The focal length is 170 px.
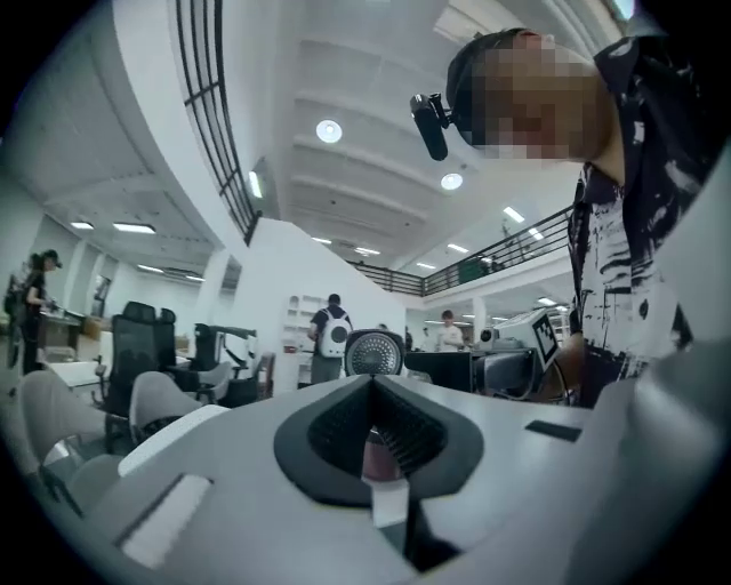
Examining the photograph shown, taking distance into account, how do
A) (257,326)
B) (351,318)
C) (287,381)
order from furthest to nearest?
1. (351,318)
2. (257,326)
3. (287,381)

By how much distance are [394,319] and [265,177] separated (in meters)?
5.333

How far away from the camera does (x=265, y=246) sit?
3580mm

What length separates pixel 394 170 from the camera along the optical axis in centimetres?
482.7

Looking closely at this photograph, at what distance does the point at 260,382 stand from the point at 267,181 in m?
5.053

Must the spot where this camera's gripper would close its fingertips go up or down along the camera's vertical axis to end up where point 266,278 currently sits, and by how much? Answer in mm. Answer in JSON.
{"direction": "up", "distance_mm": 305}

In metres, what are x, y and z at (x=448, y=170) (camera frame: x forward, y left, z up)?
(4.552, -2.536, 3.791)

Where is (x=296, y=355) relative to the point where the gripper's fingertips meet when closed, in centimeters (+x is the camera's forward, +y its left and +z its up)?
(269.7, 127.9, -111.5)

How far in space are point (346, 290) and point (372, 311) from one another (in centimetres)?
80.2

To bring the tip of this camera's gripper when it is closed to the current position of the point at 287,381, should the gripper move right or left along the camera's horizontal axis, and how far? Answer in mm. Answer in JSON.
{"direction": "left", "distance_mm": 1408}

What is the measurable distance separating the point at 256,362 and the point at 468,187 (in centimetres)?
750.3

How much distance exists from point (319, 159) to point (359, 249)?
5.064 metres

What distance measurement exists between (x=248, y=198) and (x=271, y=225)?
2.841 feet

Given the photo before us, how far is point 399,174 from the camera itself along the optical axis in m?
5.058

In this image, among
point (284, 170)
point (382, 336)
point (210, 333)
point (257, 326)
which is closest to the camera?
point (382, 336)

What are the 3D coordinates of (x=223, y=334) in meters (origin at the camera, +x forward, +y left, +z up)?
(1.869, 1.938, -0.593)

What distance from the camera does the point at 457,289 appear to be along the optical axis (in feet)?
15.554

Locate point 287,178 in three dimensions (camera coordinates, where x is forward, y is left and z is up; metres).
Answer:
(4.834, 2.690, 3.693)

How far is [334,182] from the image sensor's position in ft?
17.988

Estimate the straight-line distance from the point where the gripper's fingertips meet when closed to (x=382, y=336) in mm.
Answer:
652

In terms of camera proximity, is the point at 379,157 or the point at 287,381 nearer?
the point at 287,381

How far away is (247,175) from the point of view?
9.336ft

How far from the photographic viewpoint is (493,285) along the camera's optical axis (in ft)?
11.984

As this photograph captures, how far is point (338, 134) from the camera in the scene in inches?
113.26

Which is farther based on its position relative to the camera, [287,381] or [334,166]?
[334,166]

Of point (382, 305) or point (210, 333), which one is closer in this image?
point (210, 333)

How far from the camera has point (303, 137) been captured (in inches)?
154.37
